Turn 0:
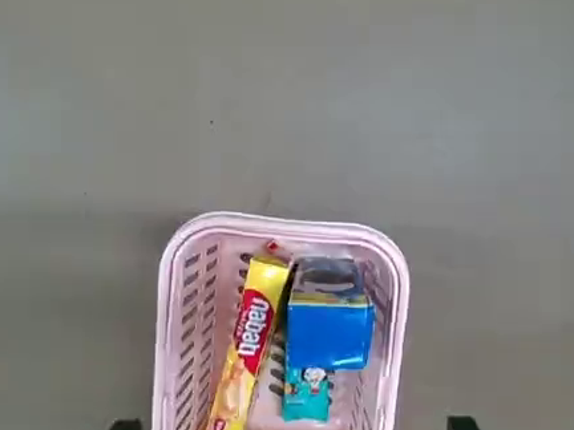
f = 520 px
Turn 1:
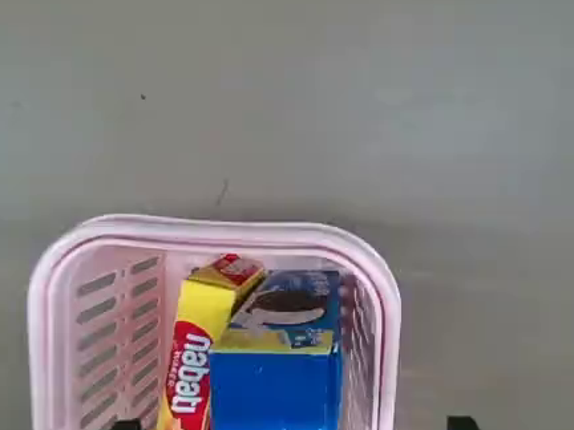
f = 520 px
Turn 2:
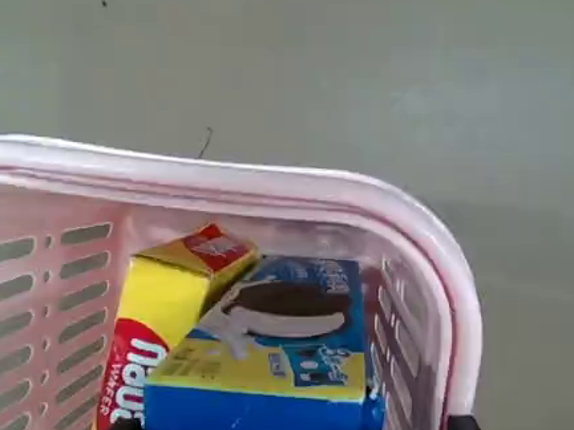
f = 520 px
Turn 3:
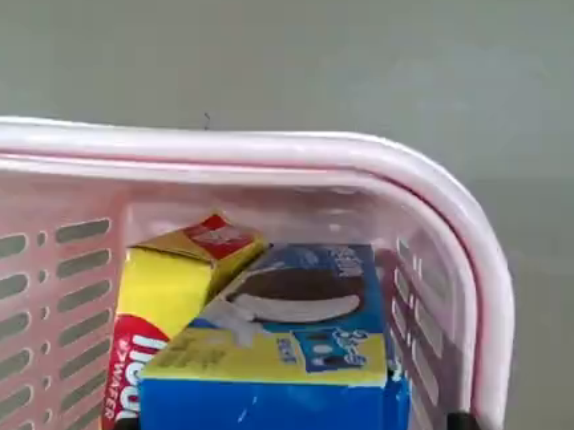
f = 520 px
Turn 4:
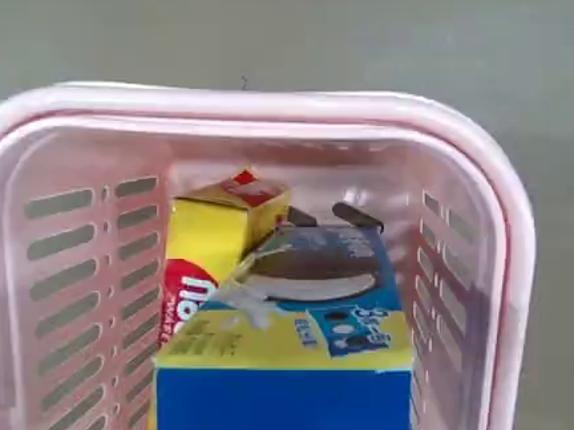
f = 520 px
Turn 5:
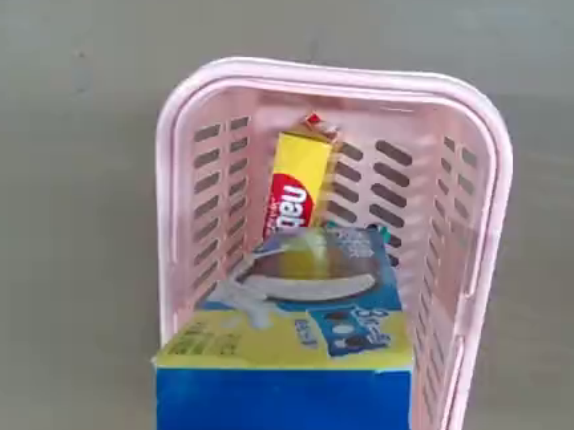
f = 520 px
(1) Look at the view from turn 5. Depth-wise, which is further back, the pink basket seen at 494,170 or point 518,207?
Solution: Point 518,207.
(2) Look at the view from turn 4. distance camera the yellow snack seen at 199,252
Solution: I'd estimate 236 millimetres.
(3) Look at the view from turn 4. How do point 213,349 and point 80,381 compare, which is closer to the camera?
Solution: Point 213,349 is closer.
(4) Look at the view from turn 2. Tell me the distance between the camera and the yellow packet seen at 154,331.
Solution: Looks like 225 millimetres.
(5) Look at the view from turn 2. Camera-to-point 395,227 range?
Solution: Maybe 148 millimetres.
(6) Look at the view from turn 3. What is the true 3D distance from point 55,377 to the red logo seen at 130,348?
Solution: Best guess: 62 millimetres.
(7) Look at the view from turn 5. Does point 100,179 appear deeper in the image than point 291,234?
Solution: Yes.
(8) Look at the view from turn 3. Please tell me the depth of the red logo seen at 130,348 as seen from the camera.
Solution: Looks like 213 millimetres.
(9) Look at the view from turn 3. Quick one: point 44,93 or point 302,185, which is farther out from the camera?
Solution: Point 44,93 is the more distant one.
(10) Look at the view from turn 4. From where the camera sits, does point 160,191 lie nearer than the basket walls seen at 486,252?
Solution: No.
